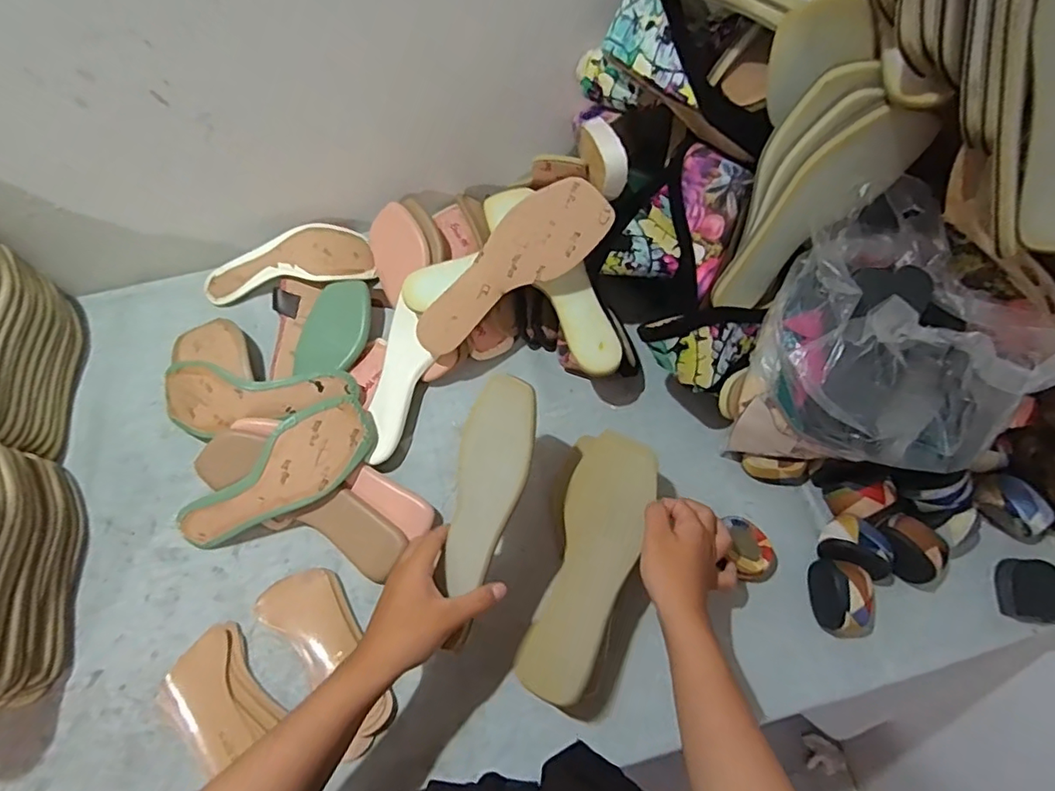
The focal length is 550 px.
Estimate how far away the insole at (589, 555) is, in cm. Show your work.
Endpoints: (627, 436), (550, 704)
Physical span ≈ 25.3 cm
Span in pixels = √((627 - 550)² + (704 - 436)²) = 279 px
Depth = focal length × physical span / span in pixels = 550 × 25.3 / 279 = 49.9 cm
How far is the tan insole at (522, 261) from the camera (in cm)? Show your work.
Endpoints: (416, 332), (604, 197)
Physical span ≈ 24.9 cm
Span in pixels = √((604 - 416)² + (332 - 197)²) = 231 px
Depth = focal length × physical span / span in pixels = 550 × 24.9 / 231 = 59.3 cm
